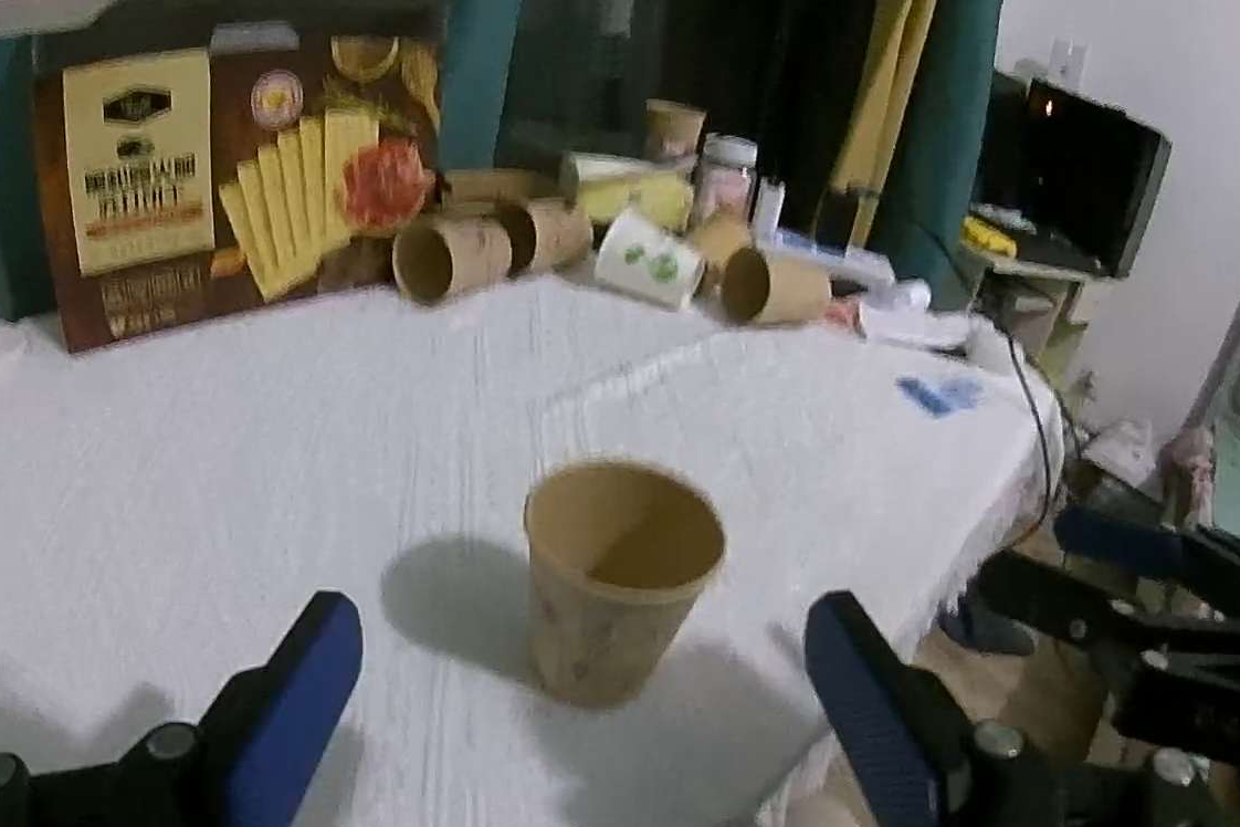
please estimate depth for the white cup near x=640, y=260
Answer in metres. A rough figure will do.
Answer:
around 0.58m
Looking at the picture, what's the actual width of the white cup near x=640, y=260 (metres)? A rough figure will do.
Answer:
around 0.06m
Which is farther from the spot the photo was taken from, the big cracker box or the small brown paper cup near x=443, y=260?
Answer:
the small brown paper cup
how long the white cup near x=640, y=260 is (metres)? A rough figure will do.
Answer:
around 0.09m
Please tell me how long the small brown paper cup near x=443, y=260 is. Answer in metres. A rough figure will do.
Answer:
around 0.10m
